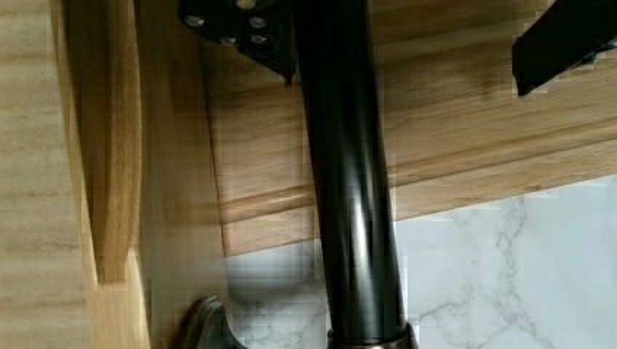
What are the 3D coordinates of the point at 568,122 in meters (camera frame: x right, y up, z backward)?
(0.113, 0.021, -0.202)

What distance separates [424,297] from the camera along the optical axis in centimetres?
21.5

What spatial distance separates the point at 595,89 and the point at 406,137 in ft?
0.28

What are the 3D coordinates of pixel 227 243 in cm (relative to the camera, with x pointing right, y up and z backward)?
(-3.9, -3.3, -19.9)

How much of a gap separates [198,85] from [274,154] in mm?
43

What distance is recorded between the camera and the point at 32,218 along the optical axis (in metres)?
0.21

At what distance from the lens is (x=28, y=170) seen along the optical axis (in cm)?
21.0

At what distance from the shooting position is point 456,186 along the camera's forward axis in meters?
0.20

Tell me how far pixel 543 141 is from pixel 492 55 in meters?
0.04

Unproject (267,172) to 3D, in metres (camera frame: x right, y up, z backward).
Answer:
(-0.021, -0.001, -0.197)

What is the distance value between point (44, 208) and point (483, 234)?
20.8 centimetres

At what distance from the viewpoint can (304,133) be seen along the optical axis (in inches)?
7.75

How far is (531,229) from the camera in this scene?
0.709ft

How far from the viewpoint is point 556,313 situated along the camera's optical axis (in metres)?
0.22

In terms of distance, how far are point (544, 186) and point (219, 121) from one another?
0.15 meters

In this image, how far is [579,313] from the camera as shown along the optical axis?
21.8 cm

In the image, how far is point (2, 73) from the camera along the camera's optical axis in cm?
21.0

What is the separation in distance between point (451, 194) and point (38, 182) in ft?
0.63
